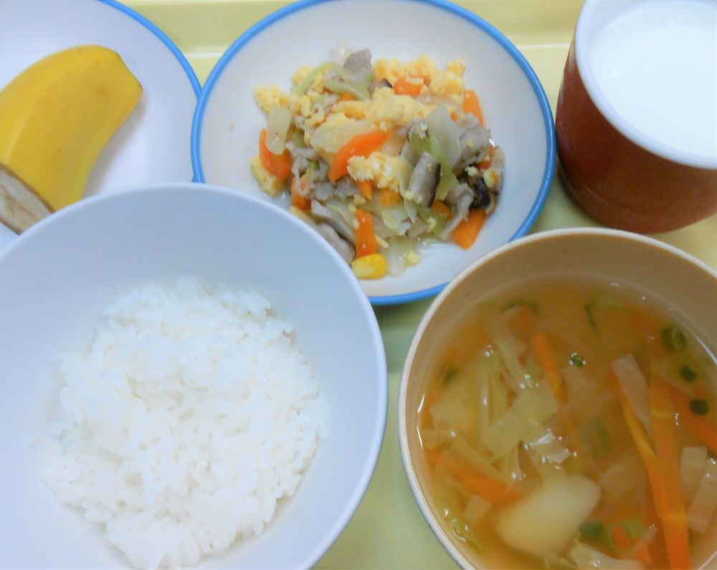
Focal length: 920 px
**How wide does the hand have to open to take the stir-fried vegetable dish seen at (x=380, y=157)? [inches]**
3.5 inches

